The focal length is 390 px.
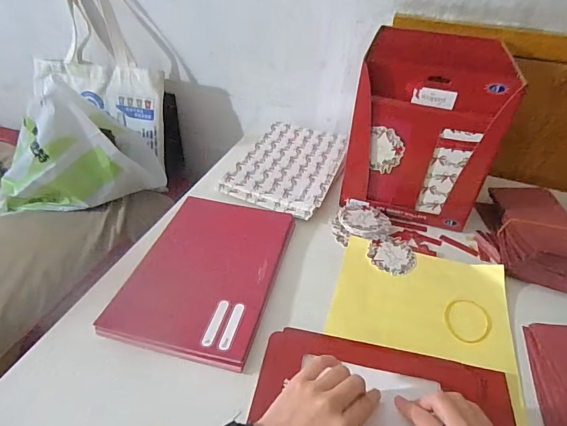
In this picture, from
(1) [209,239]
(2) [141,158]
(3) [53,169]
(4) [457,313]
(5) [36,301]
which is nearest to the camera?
(4) [457,313]

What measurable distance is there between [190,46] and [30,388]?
0.74 m

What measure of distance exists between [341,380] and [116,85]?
781 mm

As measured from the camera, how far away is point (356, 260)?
550 millimetres

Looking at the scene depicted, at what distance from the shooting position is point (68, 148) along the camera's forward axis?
72.0cm

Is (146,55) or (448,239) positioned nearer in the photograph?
(448,239)

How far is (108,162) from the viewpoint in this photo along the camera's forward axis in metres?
0.76

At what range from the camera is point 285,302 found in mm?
487

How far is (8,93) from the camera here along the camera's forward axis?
1185 millimetres

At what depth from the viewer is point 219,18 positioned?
0.83 meters

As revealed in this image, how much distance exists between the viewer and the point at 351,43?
0.76m

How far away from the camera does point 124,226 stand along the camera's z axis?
0.78 metres

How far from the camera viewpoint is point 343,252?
1.863ft

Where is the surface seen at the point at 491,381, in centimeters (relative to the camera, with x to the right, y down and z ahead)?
(22.3, 18.0, 41.5)

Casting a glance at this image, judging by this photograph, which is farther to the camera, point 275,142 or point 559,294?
point 275,142

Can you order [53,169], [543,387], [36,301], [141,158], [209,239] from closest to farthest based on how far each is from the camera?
1. [543,387]
2. [209,239]
3. [36,301]
4. [53,169]
5. [141,158]

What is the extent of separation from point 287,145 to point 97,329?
0.49 metres

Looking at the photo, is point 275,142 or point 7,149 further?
point 7,149

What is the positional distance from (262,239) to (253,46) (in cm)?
48.1

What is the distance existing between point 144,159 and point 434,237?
0.63m

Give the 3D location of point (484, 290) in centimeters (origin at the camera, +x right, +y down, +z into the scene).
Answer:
(26.7, 10.3, 51.4)

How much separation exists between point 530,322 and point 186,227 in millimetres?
470

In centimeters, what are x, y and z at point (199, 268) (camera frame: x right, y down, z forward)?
(-11.1, 7.3, 51.0)
